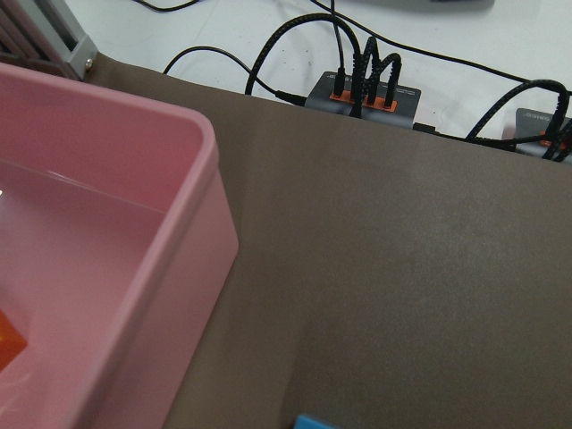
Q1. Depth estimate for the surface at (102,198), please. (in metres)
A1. 0.253 metres from the camera.

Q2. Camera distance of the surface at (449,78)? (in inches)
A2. Maybe 15.8 inches.

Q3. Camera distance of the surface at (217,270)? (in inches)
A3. Somewhere near 7.9 inches.

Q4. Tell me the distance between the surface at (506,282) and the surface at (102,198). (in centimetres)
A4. Somewhere around 23.4 centimetres.

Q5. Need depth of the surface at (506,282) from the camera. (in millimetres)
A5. Estimated at 213 millimetres.

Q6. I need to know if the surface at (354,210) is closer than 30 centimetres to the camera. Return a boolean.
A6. True

